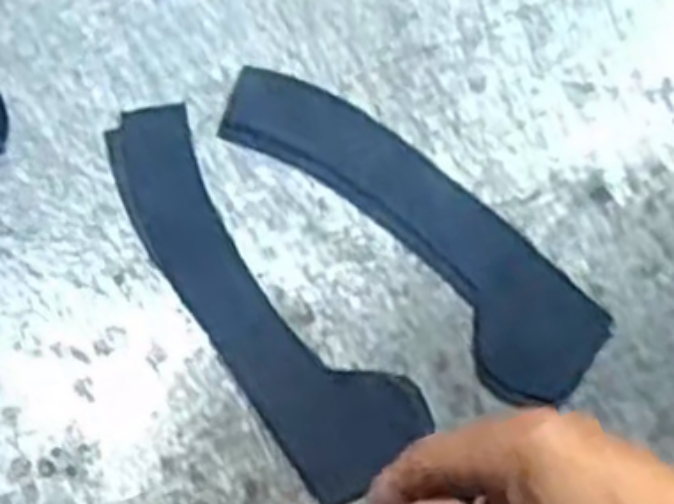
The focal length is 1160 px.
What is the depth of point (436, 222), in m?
0.546
